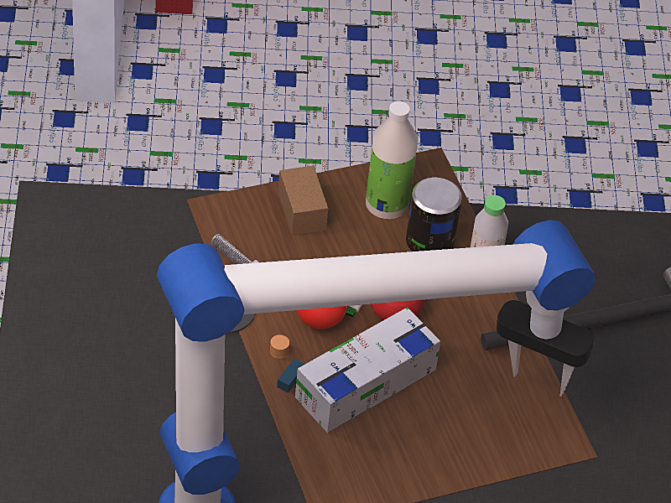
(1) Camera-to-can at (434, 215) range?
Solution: ~332 centimeters
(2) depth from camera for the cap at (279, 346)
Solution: ~324 centimeters
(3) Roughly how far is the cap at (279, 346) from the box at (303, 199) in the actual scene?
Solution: ~26 centimeters
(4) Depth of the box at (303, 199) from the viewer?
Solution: ~339 centimeters
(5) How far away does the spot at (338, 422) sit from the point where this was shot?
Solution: ~317 centimeters
